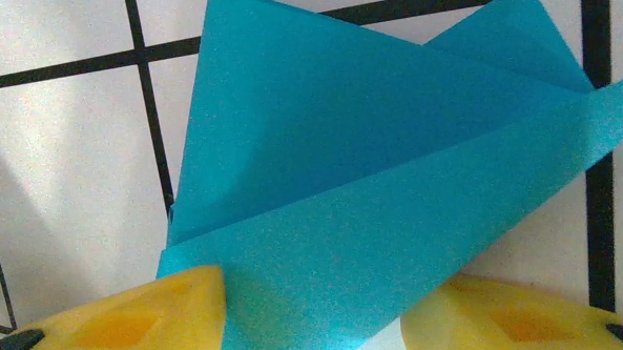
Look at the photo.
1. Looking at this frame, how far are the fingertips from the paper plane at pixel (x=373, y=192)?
3.2 centimeters
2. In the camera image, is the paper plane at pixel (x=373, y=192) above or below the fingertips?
above
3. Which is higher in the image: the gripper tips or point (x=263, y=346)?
the gripper tips
